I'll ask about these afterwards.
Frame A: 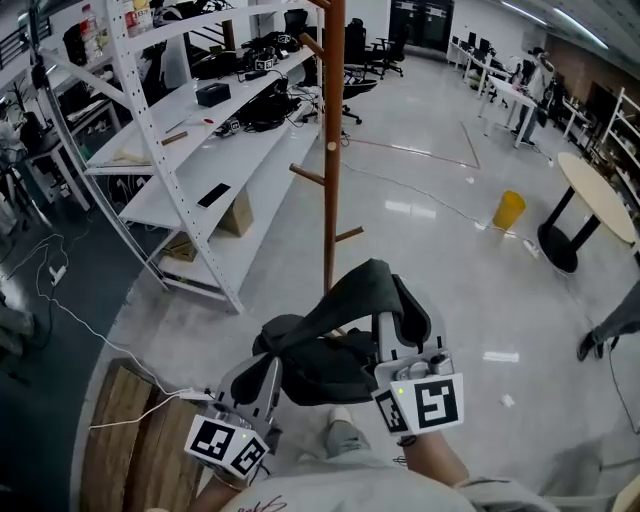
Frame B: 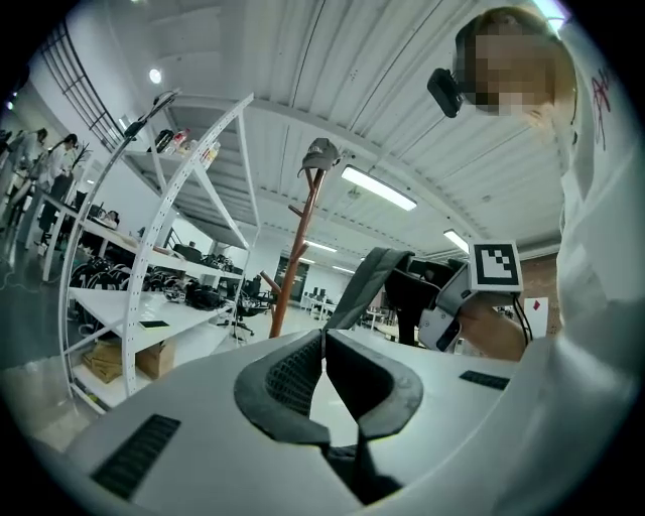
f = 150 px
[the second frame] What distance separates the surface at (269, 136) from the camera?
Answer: 1.77 meters.
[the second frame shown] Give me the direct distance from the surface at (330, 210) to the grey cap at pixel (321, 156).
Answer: Straight line: 2.87 meters.
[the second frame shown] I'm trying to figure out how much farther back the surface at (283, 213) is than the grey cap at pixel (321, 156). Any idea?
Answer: My estimate is 3.44 meters.
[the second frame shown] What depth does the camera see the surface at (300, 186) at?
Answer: 2.78 meters from the camera.
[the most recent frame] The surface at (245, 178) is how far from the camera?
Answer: 1.18 meters or so.
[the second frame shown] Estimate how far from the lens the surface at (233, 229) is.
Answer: About 1.27 meters.
